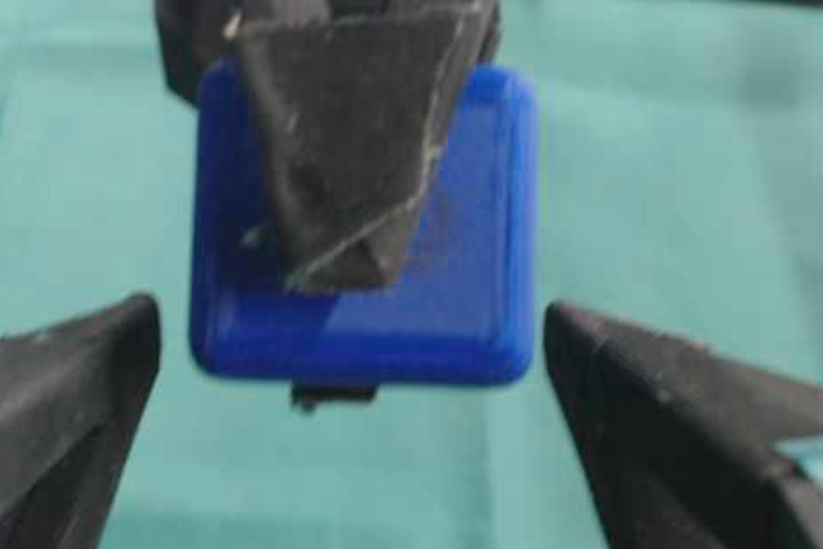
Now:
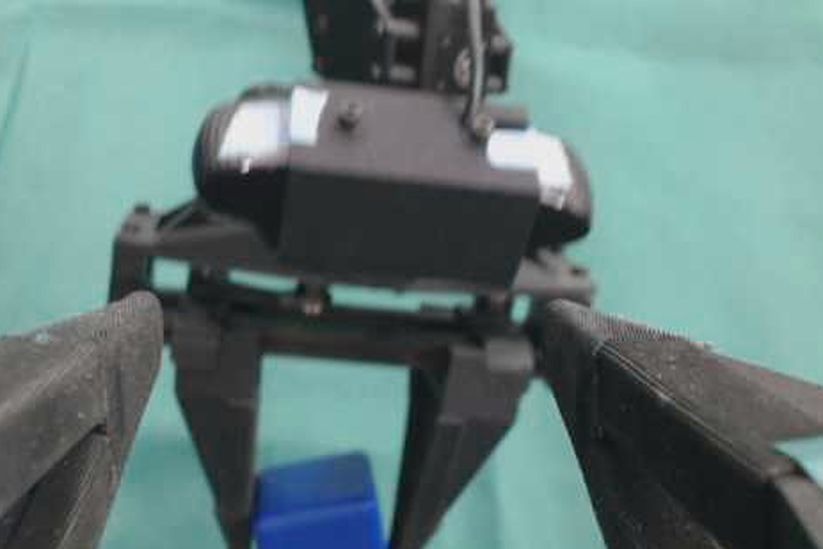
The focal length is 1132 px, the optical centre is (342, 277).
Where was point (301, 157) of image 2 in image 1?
moved
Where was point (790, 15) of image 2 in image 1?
[796, 50]
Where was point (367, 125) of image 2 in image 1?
moved
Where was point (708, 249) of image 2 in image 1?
[713, 303]
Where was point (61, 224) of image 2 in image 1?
[38, 282]
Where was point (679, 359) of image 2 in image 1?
on the gripper
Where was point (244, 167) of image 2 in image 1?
moved
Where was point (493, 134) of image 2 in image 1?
moved
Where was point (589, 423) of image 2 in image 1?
on the gripper
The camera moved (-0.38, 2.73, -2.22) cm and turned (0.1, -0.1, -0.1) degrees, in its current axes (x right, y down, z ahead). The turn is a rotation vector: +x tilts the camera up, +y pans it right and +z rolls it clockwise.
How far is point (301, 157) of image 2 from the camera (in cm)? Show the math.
Same point in image 1: it moved, so can't triangulate
Estimated depth ≈ 23.1 cm
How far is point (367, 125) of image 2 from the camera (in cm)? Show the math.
Same point in image 1: it moved, so can't triangulate
Estimated depth ≈ 24.0 cm
